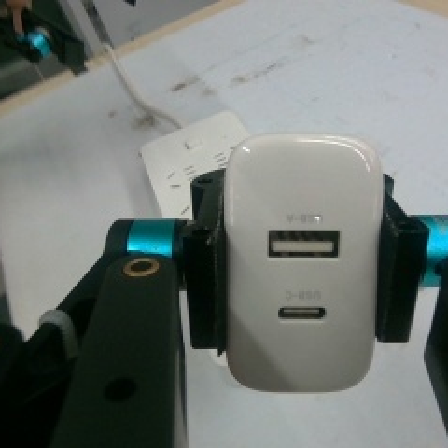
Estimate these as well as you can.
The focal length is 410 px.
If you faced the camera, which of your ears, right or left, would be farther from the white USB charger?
Right
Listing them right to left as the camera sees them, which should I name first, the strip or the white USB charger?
The white USB charger
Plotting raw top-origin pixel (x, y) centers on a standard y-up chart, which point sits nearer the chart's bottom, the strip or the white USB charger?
The strip
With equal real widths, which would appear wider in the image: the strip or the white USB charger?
The white USB charger
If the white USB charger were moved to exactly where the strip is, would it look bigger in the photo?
No
